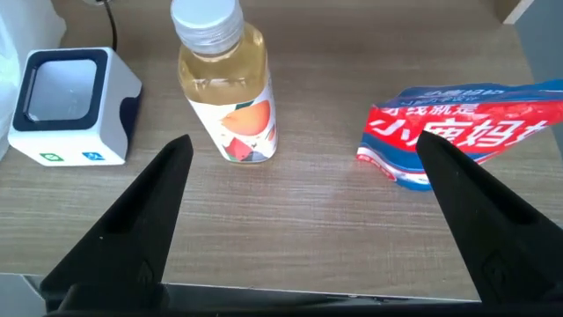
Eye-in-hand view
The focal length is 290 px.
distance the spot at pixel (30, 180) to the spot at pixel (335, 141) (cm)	34.0
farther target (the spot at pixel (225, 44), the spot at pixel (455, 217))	spot at pixel (225, 44)
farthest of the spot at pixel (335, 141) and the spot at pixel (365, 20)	spot at pixel (365, 20)
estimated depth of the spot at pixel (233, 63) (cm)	17.4
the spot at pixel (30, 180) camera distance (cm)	31.0
